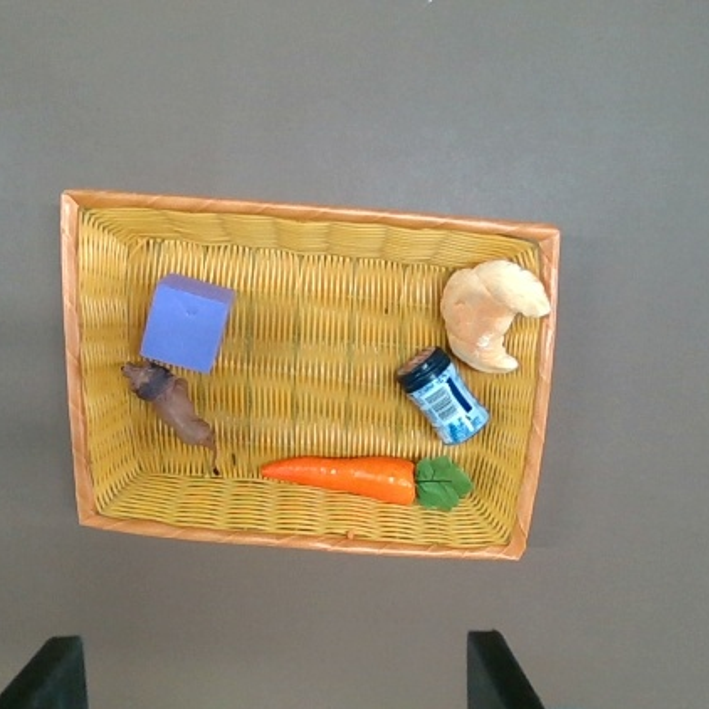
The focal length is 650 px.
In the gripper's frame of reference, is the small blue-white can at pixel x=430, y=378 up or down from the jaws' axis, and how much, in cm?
It's 3.7 cm up in the gripper's frame.
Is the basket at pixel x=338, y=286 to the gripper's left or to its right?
From what I can see, right.
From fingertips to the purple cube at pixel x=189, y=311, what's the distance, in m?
Distance is 0.392 m.
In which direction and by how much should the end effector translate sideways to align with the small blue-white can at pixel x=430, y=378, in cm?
Looks like 10.7 cm to the right.
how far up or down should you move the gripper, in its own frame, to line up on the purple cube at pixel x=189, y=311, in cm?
It's 9.3 cm up in the gripper's frame.
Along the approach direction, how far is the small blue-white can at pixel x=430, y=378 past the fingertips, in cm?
Approx. 39.3 cm.
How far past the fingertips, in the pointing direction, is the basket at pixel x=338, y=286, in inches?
Approx. 16.9 in.
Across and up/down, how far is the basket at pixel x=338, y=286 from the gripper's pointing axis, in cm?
It's 3.0 cm to the right and 11.7 cm up.
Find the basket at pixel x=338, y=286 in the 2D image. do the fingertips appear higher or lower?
In the 2D image, the fingertips appear lower than the basket at pixel x=338, y=286.
